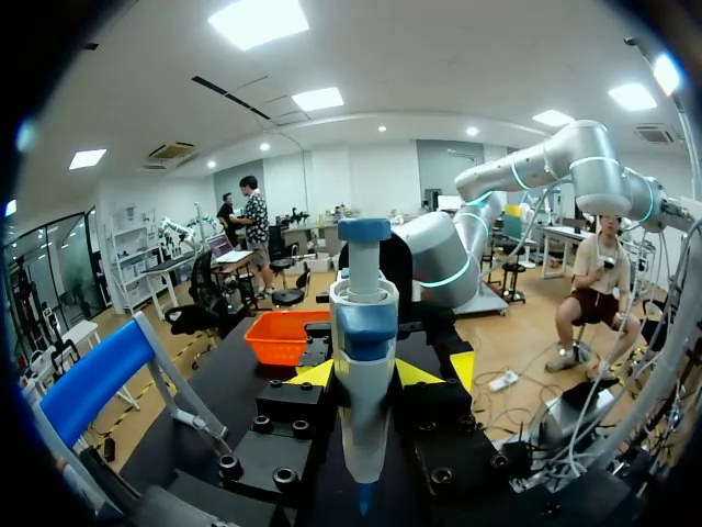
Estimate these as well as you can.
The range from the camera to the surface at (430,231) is 327 mm.
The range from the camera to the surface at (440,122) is 3275 mm.
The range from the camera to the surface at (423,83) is 2086 mm.
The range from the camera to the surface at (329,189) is 4805 mm.
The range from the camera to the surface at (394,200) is 5048 mm.
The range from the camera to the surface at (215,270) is 1720 mm.
